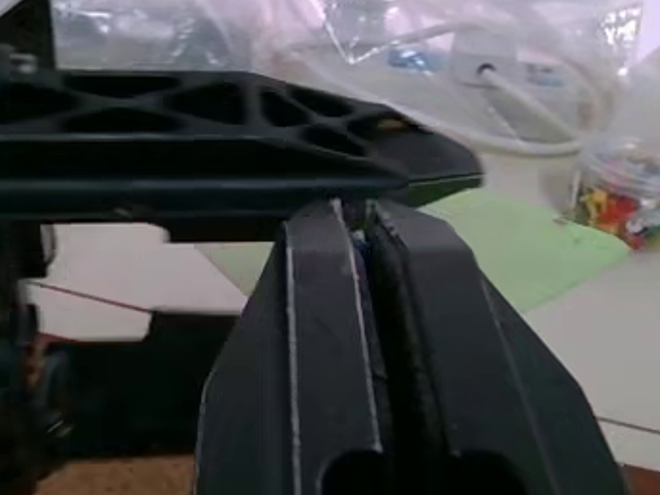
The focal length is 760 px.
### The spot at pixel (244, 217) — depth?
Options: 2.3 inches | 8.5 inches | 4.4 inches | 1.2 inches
4.4 inches

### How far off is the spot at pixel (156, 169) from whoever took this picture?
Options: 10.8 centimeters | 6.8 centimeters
10.8 centimeters

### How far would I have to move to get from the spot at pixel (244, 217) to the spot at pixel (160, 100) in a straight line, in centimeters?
2.3 centimeters.

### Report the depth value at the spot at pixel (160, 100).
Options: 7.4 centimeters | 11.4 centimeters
11.4 centimeters

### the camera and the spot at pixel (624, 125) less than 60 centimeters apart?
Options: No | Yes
Yes

